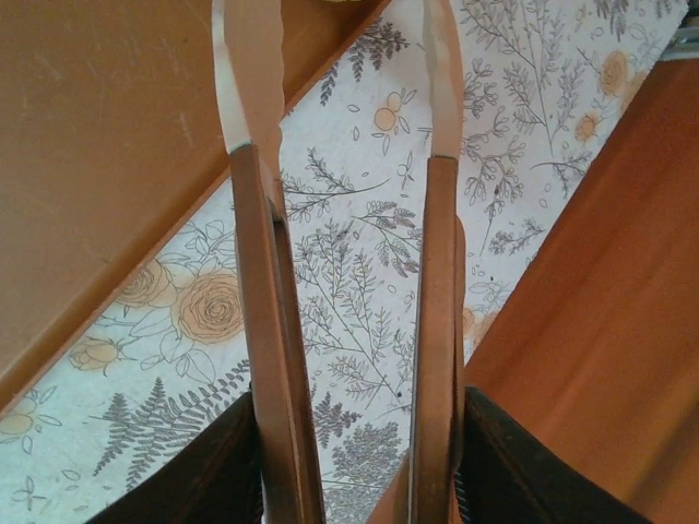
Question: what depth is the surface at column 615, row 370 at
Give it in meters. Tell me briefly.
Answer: Roughly 0.30 m from the viewpoint.

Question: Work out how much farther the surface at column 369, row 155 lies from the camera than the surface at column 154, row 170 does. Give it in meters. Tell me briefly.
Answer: 0.05 m behind.

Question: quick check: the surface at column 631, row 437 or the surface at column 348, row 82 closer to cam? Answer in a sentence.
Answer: The surface at column 348, row 82 is nearer the lens.

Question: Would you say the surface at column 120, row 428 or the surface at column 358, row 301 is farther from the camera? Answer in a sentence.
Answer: That would be the surface at column 358, row 301.

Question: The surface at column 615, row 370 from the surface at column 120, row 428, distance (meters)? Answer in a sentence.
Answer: I'd say 0.32 m.

